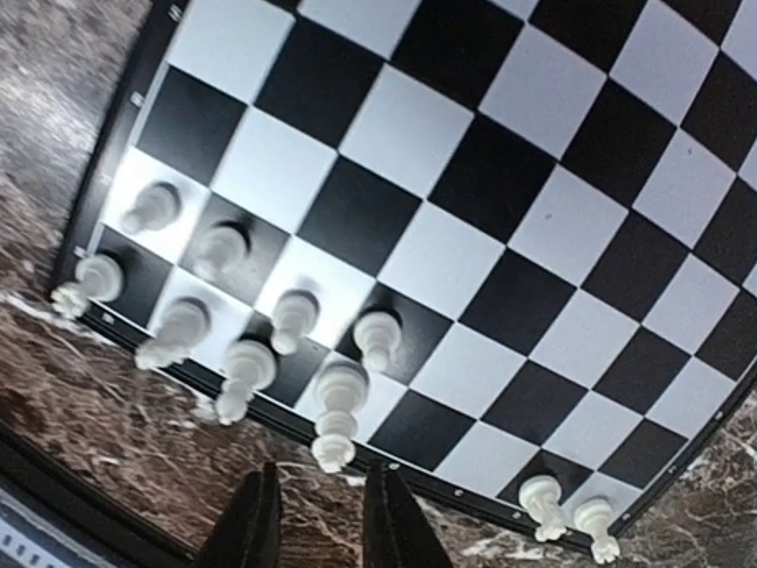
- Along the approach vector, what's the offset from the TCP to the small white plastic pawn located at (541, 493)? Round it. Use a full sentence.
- The gripper's remaining advance to be level with the small white plastic pawn located at (541, 493) is 7 cm.
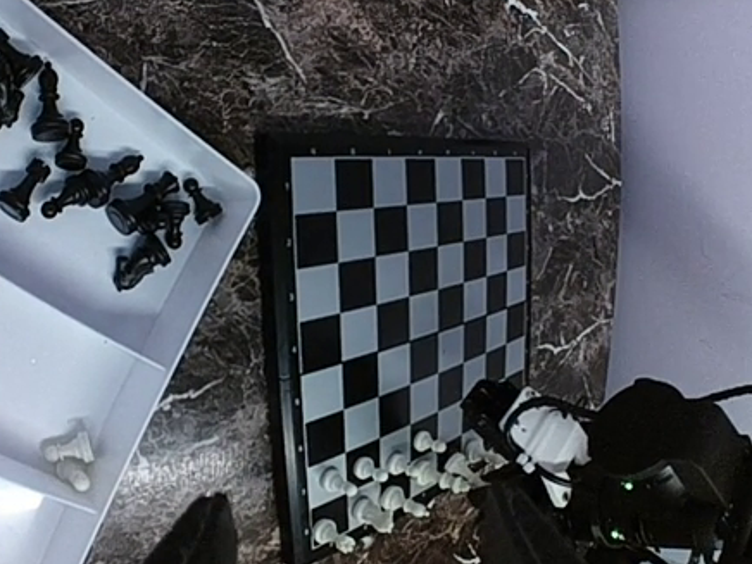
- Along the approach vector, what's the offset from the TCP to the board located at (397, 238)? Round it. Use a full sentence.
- The gripper's remaining advance to be level with the board located at (397, 238) is 29 cm.
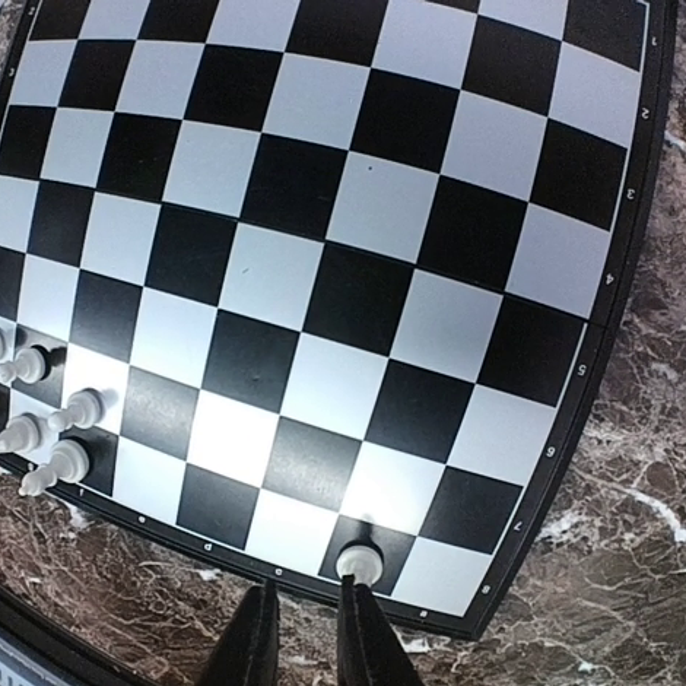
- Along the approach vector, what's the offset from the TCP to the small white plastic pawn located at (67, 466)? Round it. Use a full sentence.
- The gripper's remaining advance to be level with the small white plastic pawn located at (67, 466) is 9 cm.
